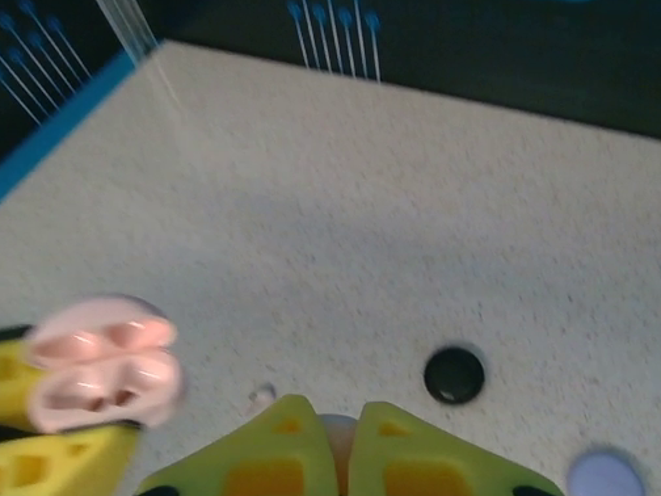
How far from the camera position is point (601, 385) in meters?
0.407

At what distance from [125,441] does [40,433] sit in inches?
1.15

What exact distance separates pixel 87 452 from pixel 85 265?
18.08 inches

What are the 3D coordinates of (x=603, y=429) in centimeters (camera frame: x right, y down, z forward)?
(20.9, 13.9, 38.9)

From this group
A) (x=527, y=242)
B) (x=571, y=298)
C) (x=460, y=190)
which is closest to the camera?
(x=571, y=298)

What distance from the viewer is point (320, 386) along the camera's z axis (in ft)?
1.474

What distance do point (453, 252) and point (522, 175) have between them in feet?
0.401

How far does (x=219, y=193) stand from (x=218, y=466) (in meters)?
0.554

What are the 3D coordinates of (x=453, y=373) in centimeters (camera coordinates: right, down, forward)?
(9.9, 10.1, 41.5)

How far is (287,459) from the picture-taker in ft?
0.234

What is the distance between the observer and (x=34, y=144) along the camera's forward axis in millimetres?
735

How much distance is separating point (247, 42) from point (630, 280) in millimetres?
580

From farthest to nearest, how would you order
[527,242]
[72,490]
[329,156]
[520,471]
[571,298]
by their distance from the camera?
[329,156], [527,242], [571,298], [72,490], [520,471]

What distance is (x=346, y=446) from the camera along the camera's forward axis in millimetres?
74

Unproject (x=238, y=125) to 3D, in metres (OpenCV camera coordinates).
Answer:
(-0.120, -0.160, 0.666)

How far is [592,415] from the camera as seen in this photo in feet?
1.298

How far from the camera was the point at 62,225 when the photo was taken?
0.622 metres

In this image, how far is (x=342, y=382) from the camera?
44.8 cm

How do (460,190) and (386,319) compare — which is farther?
(460,190)

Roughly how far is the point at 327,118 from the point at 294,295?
0.824ft

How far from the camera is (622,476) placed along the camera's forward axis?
352mm

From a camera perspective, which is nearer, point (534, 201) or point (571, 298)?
point (571, 298)

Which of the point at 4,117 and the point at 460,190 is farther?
the point at 4,117
